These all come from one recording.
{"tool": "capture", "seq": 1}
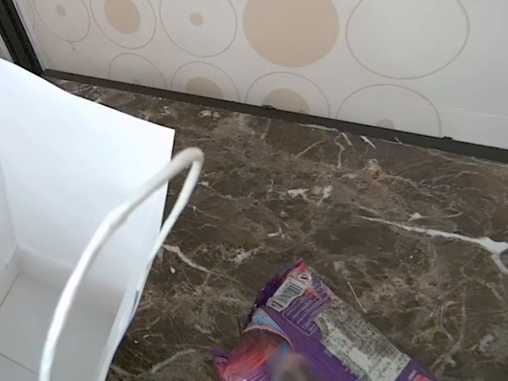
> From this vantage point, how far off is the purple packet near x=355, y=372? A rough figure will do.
about 36 cm
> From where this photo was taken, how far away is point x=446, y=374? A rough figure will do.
about 41 cm
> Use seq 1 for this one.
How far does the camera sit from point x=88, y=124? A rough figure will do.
about 21 cm
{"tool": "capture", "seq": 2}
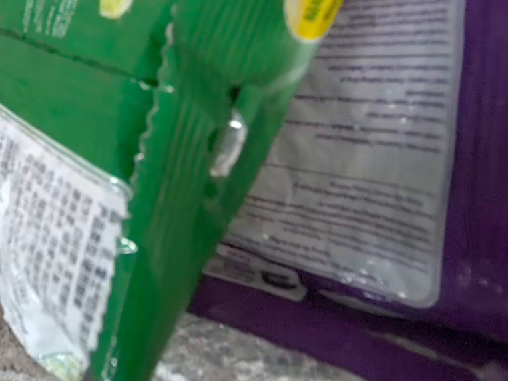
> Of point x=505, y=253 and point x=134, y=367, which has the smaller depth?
point x=134, y=367
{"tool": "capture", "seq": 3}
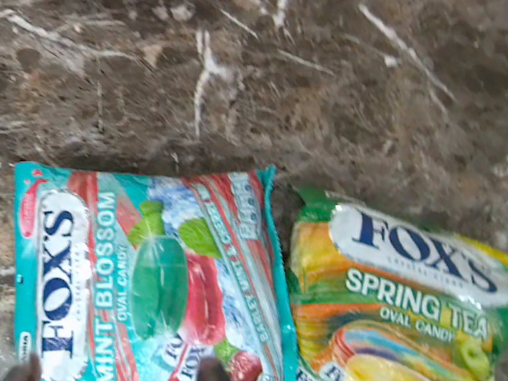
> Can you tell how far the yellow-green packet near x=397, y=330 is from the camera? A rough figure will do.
about 27 cm
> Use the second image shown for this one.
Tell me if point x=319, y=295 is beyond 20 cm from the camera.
no
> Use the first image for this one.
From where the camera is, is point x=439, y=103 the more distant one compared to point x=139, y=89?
no
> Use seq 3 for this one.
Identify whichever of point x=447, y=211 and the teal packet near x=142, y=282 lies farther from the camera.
point x=447, y=211
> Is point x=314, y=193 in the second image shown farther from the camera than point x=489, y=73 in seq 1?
no
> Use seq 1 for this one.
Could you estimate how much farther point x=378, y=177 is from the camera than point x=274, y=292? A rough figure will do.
about 10 cm
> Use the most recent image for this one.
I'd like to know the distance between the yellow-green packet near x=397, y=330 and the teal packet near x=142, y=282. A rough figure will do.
about 13 cm
